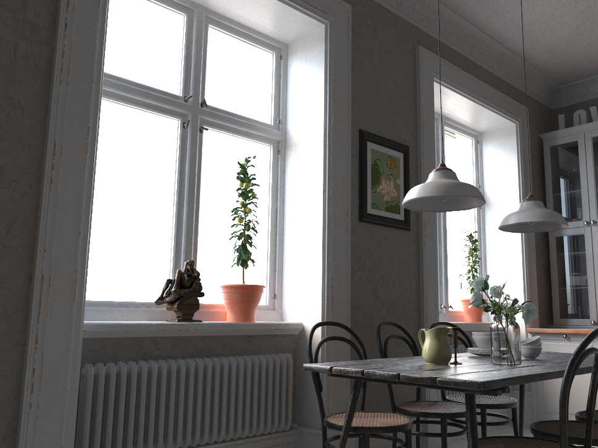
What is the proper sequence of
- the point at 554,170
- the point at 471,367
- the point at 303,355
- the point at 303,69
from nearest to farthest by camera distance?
1. the point at 471,367
2. the point at 303,355
3. the point at 303,69
4. the point at 554,170

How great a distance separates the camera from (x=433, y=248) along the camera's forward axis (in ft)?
13.0

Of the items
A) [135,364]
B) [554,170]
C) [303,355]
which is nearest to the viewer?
[135,364]

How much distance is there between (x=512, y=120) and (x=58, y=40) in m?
4.05

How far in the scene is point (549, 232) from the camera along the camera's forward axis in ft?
17.0

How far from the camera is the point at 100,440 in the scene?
7.90 feet

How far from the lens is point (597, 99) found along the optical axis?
537 centimetres

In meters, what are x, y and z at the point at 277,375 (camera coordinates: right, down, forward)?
(-0.12, 0.84, 3.07)

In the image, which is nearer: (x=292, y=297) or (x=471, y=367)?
(x=471, y=367)

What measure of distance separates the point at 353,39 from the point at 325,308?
1.79m

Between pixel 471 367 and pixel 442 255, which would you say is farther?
pixel 442 255

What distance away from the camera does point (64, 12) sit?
7.78ft

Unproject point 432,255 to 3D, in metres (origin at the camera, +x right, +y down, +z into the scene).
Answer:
(0.97, 0.23, 3.94)

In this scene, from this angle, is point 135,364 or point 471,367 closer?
point 471,367

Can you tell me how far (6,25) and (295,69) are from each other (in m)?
1.82

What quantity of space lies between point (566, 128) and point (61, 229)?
16.7ft

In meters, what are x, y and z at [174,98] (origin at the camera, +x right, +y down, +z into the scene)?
(-0.70, -0.71, 3.17)

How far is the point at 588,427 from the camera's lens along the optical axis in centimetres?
204

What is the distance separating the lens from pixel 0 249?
2.14m

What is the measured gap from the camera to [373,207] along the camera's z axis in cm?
359

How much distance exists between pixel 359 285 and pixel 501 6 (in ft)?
8.09

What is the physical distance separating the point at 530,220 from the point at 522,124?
2.57 metres

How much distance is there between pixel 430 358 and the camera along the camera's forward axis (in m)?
2.46
